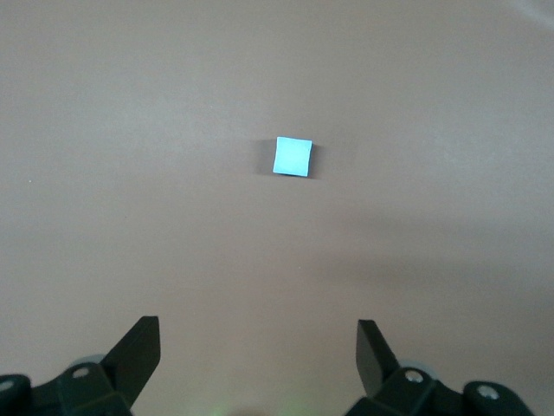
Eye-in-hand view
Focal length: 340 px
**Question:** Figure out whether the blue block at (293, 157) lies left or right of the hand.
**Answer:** It's right for the blue block at (293, 157).

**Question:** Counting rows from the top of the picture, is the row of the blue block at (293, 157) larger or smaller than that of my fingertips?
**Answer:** The row number is smaller for the blue block at (293, 157).

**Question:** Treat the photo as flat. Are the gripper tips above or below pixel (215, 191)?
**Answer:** In the photo, the gripper tips are below pixel (215, 191).

